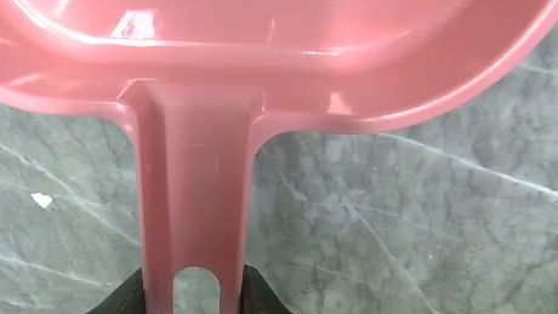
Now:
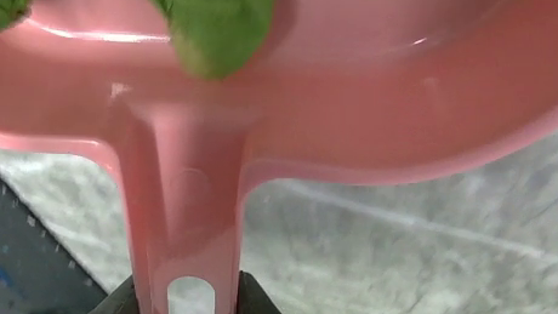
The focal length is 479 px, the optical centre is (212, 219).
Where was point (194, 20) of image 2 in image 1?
out of view
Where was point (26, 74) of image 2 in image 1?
out of view
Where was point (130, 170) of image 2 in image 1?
moved
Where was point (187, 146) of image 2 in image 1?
moved
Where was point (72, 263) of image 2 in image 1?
out of view
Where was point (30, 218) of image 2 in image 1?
out of view
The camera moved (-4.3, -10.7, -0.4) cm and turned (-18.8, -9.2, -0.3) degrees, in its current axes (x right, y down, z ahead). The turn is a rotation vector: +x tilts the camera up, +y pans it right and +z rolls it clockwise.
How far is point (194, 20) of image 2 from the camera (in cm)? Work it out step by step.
In image 1: out of view, so can't triangulate
Depth ≈ 8.7 cm
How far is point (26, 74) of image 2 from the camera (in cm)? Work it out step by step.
In image 1: out of view, so can't triangulate
Depth ≈ 10.5 cm
